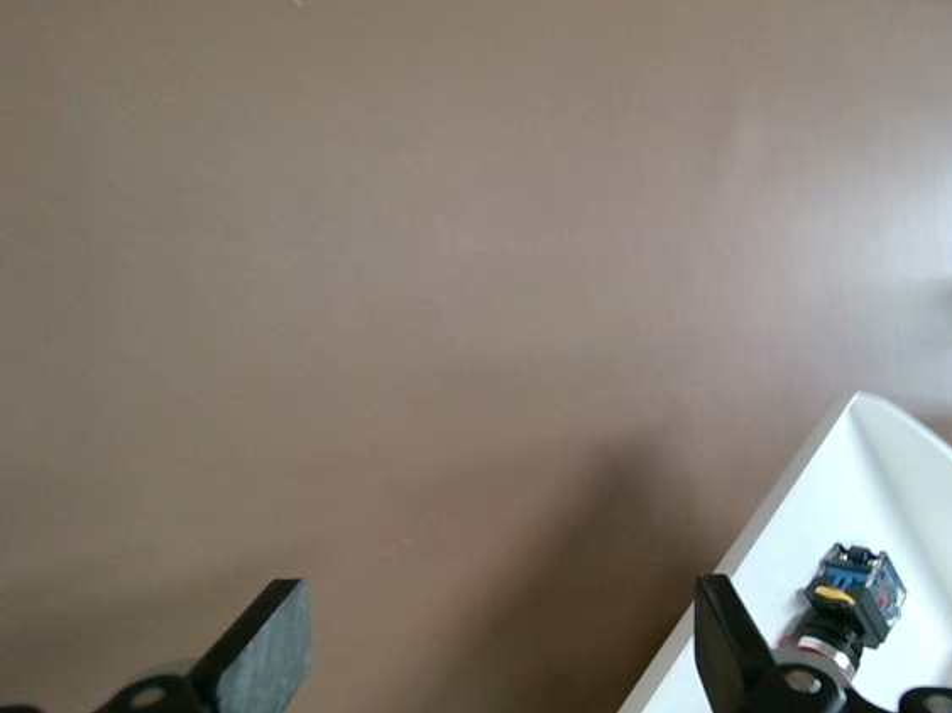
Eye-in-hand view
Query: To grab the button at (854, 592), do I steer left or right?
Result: Confirmed: right.
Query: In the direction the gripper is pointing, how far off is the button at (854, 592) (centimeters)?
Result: About 14.9 centimeters, forward only.
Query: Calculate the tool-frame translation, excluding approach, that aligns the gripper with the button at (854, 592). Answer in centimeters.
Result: The gripper should go 16.1 centimeters right and 7.3 centimeters down.
